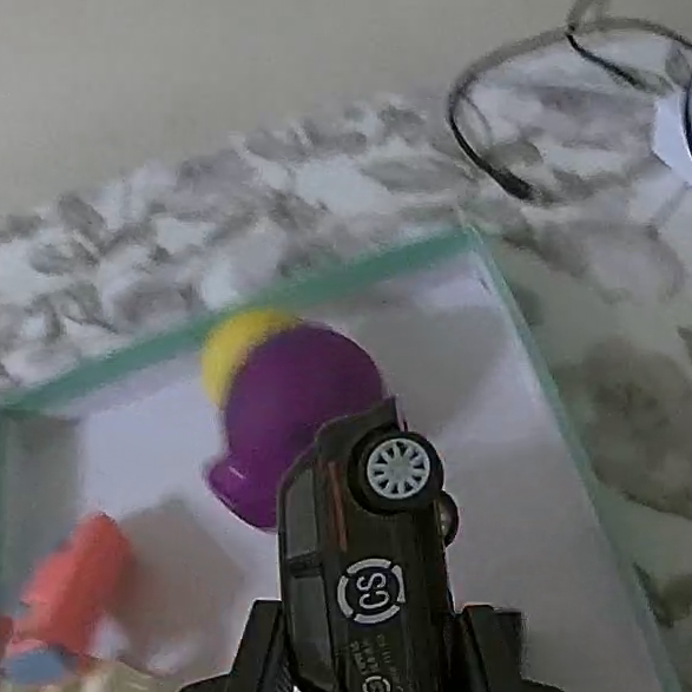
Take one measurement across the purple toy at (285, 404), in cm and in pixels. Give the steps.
Real span: about 6.8 cm
Edges: (214, 490), (344, 336)
Apparent span = sqrt((344 - 214)^2 + (490 - 336)^2) = 202 px
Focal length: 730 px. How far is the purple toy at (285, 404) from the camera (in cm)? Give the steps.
Depth = focal length * real span / apparent span = 730 * 6.8 / 202 = 24.6 cm
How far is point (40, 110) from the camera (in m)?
0.411
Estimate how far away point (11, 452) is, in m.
0.303
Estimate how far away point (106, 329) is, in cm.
34.6
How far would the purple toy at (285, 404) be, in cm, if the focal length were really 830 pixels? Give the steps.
Depth = focal length * real span / apparent span = 830 * 6.8 / 202 = 27.9 cm
